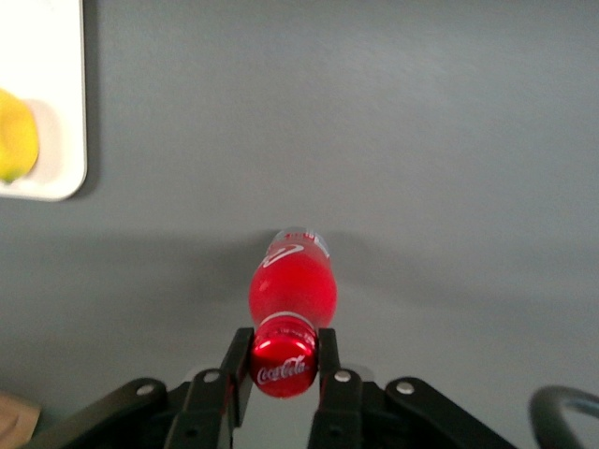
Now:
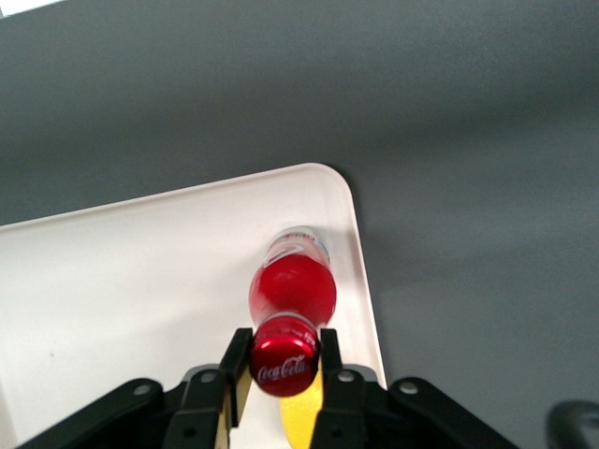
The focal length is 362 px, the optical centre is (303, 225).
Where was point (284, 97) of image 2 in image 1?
out of view
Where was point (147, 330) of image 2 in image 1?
out of view
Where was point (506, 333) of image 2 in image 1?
[201, 121]
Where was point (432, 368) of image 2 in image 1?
[130, 135]
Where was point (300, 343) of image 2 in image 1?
moved
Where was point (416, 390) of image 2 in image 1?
on the gripper
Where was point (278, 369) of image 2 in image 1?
moved
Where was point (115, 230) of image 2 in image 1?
out of view
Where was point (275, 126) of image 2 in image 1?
out of view
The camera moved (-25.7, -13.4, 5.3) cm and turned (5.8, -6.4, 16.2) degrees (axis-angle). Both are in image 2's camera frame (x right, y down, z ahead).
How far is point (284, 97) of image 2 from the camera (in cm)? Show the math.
In image 1: out of view, so can't triangulate
Depth by eye ≈ 30.4 cm
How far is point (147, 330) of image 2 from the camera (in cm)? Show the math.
In image 1: out of view, so can't triangulate
Depth by eye ≈ 32.8 cm
